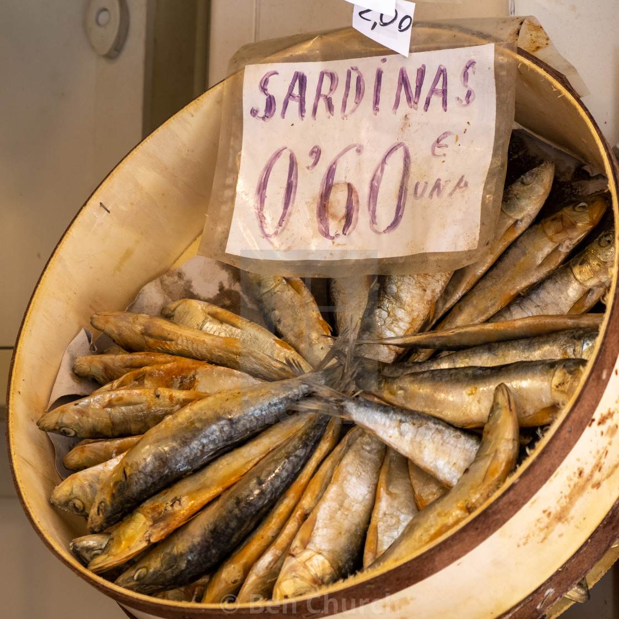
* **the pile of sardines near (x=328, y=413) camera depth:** 491 mm.
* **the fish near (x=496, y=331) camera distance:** 487 mm.
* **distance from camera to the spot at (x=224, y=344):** 562 mm.
